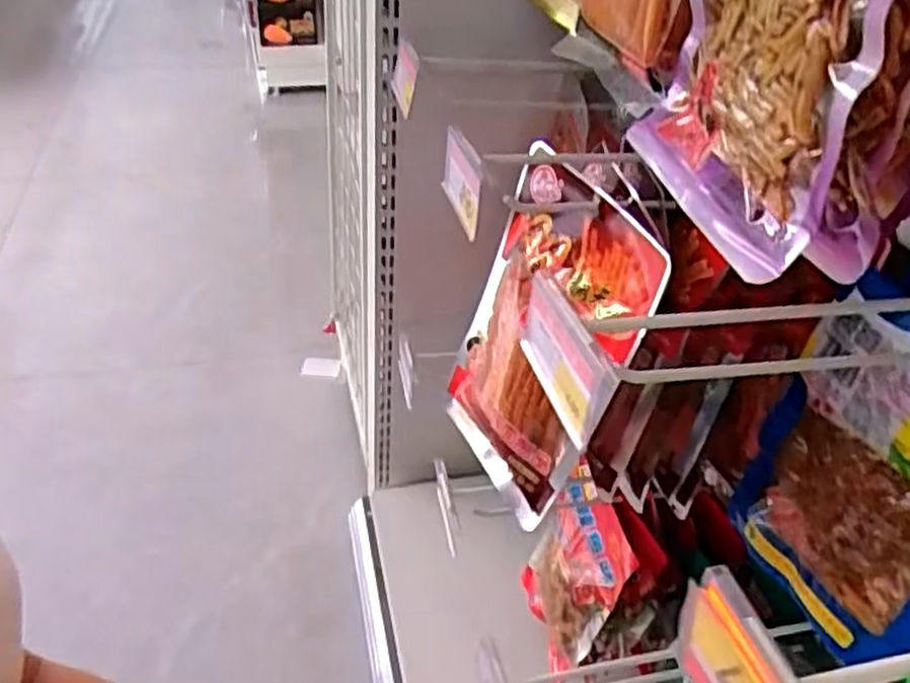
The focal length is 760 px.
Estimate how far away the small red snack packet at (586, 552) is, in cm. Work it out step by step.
Opposite edges: (581, 459), (552, 670)
Physical size ~ 22.3 cm
Size in pixels = sqrt((581 - 552)**2 + (670 - 459)**2) = 213 px
Distance from the camera = focal length * physical size / size in pixels = 760 * 22.3 / 213 = 79.6 cm
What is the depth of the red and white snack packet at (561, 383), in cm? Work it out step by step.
Opposite edges: (607, 194), (502, 496)
Physical size ~ 24.7 cm
Size in pixels = sqrt((607 - 502)**2 + (496 - 194)**2) = 320 px
Distance from the camera = focal length * physical size / size in pixels = 760 * 24.7 / 320 = 58.7 cm
